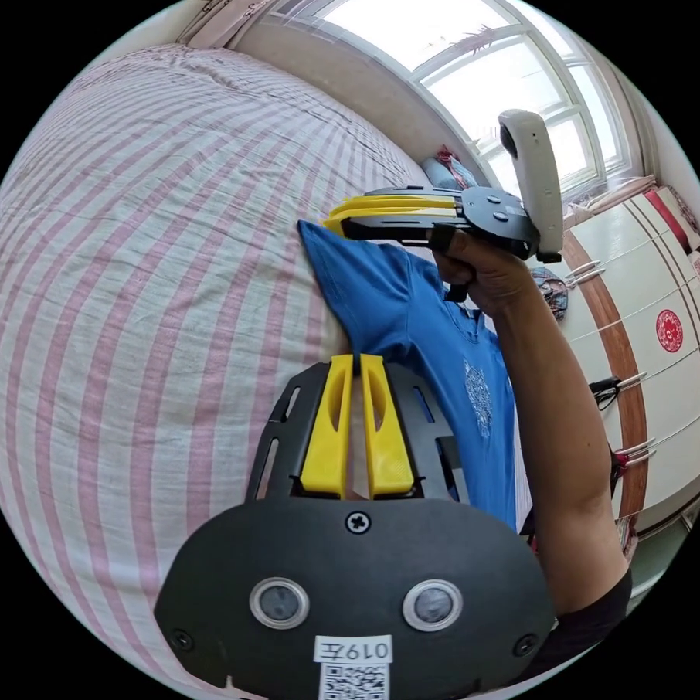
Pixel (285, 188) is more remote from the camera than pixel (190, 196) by 3.9 inches.
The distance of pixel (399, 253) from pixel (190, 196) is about 13.1 inches.
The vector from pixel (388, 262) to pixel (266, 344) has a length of 10.4 inches.
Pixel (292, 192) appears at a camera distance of 10.4 inches.
